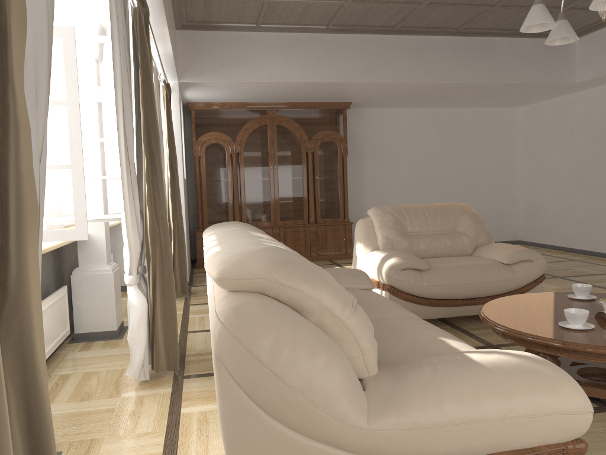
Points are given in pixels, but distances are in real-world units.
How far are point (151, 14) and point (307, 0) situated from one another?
6.53 ft

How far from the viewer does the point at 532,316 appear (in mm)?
2626

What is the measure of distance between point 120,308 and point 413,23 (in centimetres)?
443

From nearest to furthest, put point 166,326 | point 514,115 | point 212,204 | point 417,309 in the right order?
point 166,326 < point 417,309 < point 212,204 < point 514,115

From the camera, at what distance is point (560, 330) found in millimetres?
2372

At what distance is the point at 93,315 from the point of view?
3.90 meters

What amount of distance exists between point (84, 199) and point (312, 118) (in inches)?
221

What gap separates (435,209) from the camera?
455 centimetres

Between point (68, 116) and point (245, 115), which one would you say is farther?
point (245, 115)

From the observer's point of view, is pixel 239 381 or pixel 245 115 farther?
pixel 245 115

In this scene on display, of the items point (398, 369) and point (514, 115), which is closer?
point (398, 369)

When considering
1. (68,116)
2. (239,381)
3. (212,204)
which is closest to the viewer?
(239,381)

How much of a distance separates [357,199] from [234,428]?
7233 mm

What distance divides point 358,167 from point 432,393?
7123mm

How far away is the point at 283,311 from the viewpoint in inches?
54.2

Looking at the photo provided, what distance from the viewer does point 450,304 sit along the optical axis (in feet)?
12.7

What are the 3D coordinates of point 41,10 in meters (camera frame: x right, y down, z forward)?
(-0.59, -0.49, 1.18)

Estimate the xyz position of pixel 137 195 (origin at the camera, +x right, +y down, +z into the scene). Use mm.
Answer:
(-894, -171, 2837)

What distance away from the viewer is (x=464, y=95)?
7429 millimetres

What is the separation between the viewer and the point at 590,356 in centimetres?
219

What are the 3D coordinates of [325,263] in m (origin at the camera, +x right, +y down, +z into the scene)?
(0.31, 0.51, 7.41)

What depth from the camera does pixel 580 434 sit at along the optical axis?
1.43m

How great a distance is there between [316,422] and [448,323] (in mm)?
2947
